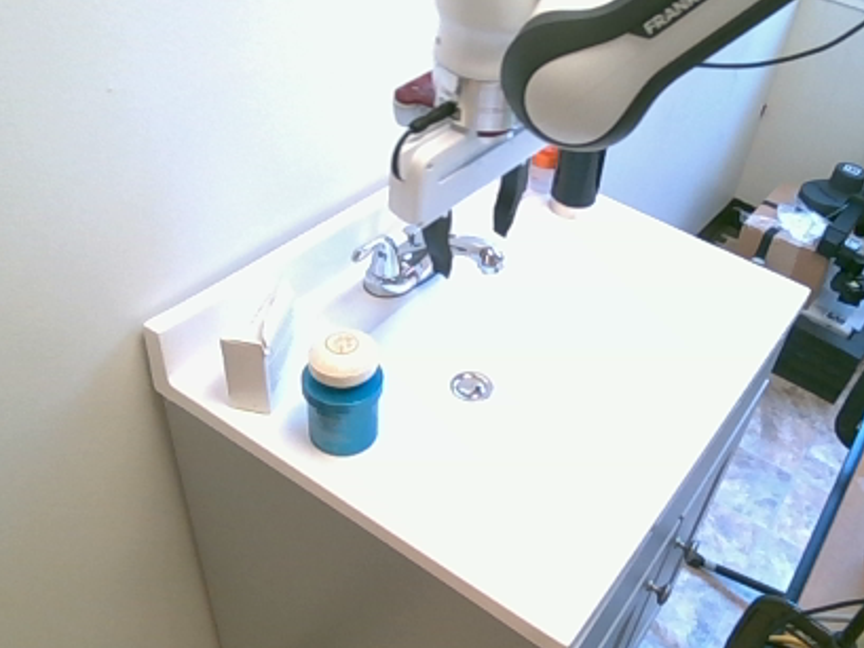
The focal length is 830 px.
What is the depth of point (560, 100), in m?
0.548
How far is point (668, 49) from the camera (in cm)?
52.4
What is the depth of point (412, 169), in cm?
67.6
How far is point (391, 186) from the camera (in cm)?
70.2
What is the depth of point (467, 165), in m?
0.722
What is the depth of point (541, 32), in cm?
54.0
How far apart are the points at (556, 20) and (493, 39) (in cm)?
9.7
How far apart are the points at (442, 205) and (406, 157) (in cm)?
6.7
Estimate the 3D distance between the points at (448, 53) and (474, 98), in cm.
3.8
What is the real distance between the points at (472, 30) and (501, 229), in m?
0.269
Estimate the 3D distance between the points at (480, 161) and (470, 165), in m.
0.014
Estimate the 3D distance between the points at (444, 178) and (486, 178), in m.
0.063
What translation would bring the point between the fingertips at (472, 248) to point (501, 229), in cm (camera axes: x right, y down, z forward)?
3.0, -2.2, 1.5
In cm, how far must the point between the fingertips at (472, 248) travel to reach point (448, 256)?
5.5
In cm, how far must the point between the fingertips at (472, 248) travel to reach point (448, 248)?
6.2
